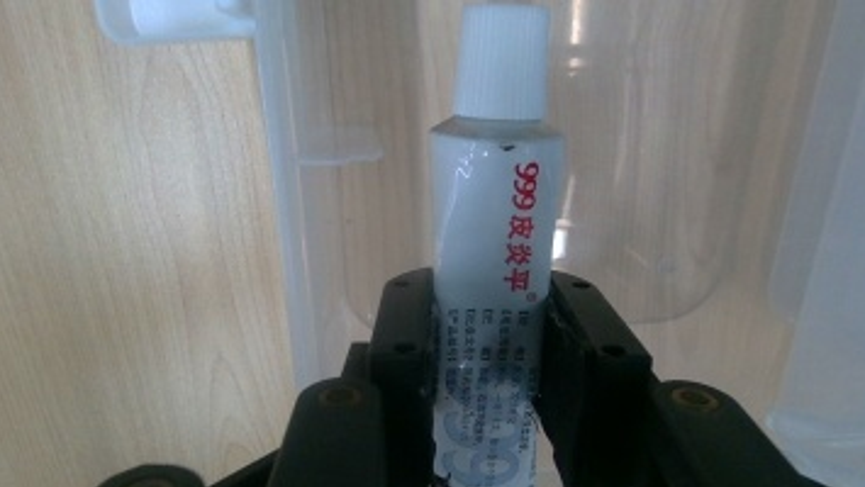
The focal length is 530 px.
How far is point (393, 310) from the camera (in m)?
0.090
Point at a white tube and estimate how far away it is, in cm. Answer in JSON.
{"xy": [495, 152], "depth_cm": 8.1}
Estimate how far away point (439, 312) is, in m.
0.093
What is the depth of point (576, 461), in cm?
8.0
